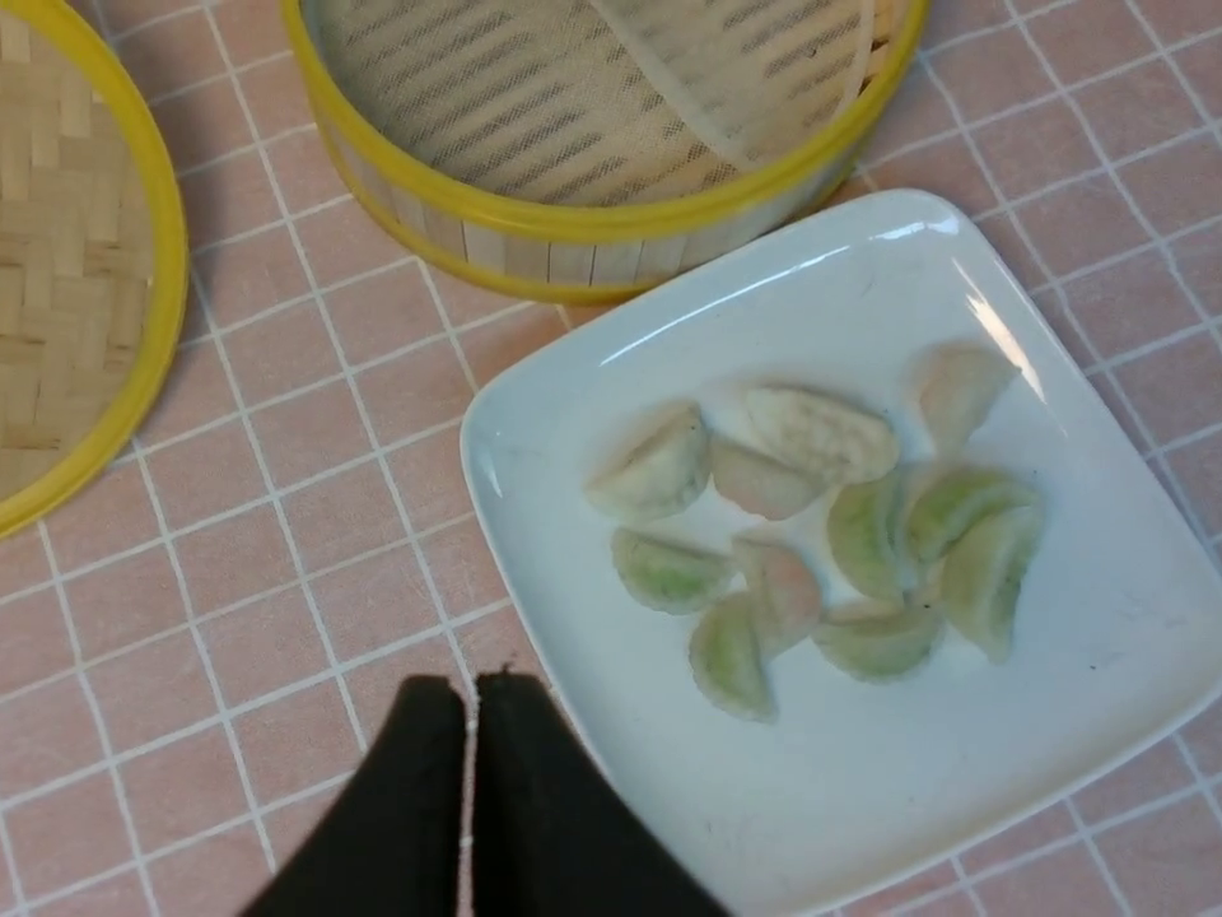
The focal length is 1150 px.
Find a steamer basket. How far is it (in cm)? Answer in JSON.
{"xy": [575, 256], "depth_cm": 45.6}
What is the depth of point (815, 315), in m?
0.476
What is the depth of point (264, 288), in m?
0.503
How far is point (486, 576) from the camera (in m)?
0.464
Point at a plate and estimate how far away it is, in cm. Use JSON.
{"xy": [808, 806], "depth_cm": 42.8}
